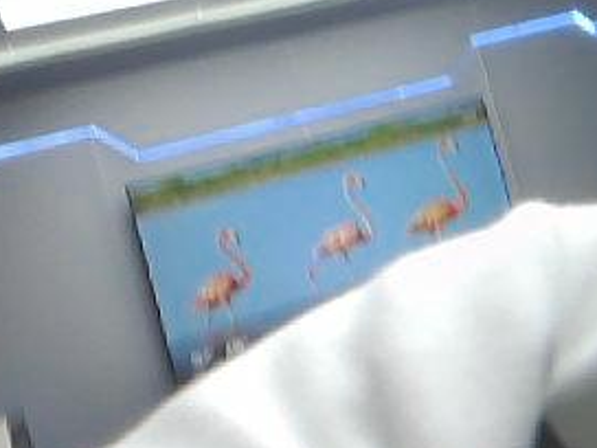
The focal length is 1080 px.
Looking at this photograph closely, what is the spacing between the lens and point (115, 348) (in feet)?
18.281

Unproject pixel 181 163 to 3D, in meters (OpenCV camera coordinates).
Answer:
(-0.608, -0.320, 5.792)

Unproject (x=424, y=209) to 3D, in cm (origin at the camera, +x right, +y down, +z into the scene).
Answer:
(68.4, -7.5, 588.1)

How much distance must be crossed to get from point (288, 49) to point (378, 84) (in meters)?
0.528

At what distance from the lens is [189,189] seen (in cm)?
577.4

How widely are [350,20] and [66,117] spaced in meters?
1.584

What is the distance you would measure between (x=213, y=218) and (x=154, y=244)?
0.324m

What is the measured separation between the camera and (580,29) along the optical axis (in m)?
6.058

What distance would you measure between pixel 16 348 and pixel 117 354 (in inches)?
18.40

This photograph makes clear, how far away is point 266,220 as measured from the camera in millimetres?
5790

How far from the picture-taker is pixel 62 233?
18.396 feet

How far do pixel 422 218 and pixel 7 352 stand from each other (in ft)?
7.127

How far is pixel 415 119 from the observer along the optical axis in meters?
5.936

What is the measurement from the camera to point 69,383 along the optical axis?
18.142ft

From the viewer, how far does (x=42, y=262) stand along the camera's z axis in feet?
18.307

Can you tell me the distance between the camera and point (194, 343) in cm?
569.7

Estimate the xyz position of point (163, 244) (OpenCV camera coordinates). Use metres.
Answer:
(-0.684, 0.102, 5.731)
